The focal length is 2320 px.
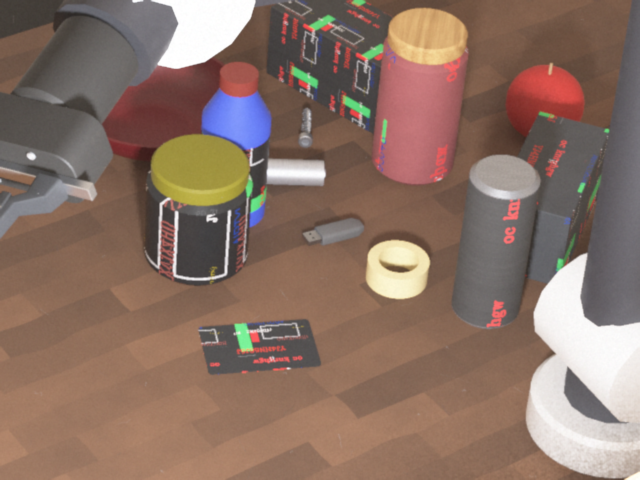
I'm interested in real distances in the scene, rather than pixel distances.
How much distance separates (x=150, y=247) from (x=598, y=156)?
368 millimetres

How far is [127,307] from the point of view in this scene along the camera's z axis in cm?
178.1

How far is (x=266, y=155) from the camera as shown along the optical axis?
72.41 inches

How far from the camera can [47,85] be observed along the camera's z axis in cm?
131.1

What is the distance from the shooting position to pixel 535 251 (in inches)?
71.84

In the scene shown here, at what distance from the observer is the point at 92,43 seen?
133.1 centimetres

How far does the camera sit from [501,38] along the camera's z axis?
83.13 inches

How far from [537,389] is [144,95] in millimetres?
490

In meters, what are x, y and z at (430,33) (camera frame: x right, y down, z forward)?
(0.089, -0.165, 1.860)

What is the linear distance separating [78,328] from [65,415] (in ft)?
0.317

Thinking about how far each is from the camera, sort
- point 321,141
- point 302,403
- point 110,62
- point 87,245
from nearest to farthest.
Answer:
point 110,62, point 302,403, point 87,245, point 321,141

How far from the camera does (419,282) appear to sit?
181.1cm

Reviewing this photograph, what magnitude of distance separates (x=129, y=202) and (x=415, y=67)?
25.6 centimetres

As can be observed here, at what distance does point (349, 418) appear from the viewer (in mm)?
1702

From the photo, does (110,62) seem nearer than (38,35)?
Yes

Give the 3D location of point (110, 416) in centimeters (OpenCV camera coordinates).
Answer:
(-15.2, 12.8, 168.5)

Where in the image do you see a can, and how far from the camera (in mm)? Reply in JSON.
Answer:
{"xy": [495, 241], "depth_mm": 1733}

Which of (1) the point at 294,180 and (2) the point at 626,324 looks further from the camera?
(1) the point at 294,180
